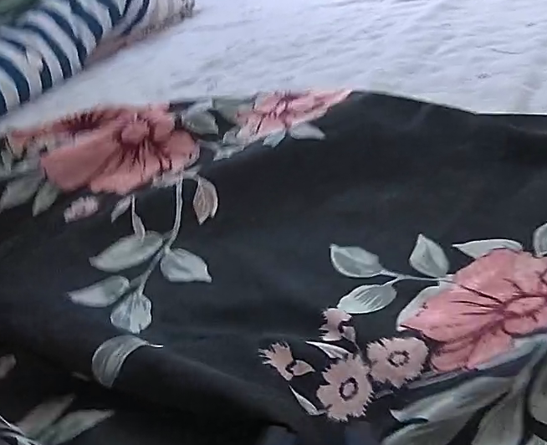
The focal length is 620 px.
Operator: What's the depth to the point at (498, 225)?
Robot: About 9.6 in.
Operator: Where along the depth axis is the point at (429, 109), counting from the camera?
Robot: About 13.1 in.
Operator: Do you think the point at (111, 175) or the point at (216, 82) is closer to the camera?
Robot: The point at (111, 175).
Operator: What's farther from the viewpoint: the point at (132, 182) or the point at (447, 421)?
Robot: The point at (132, 182).
Operator: How far from the point at (216, 82) is the point at (132, 182)?
Robot: About 10.1 in.
